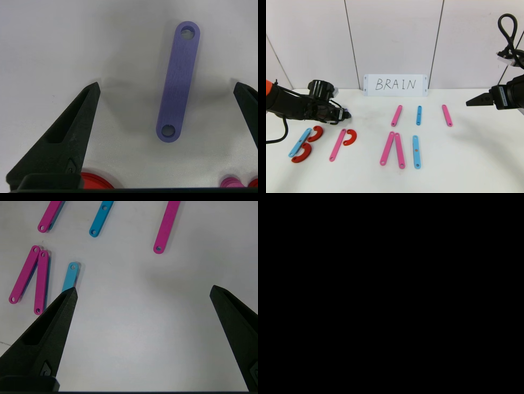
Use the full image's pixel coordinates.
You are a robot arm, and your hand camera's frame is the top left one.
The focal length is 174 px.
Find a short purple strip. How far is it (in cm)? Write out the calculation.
Location: (178, 80)
Edges: (166, 142), (190, 21)
Apparent size = sqrt((190 - 166)^2 + (142 - 21)^2) = 123 px
Real size ≈ 8.8 cm
Distance from the camera = focal length * real size / apparent size = 174 * 8.8 / 123 = 12.4 cm
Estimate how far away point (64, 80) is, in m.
0.14
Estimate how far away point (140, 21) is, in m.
0.13
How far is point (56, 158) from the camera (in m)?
0.07
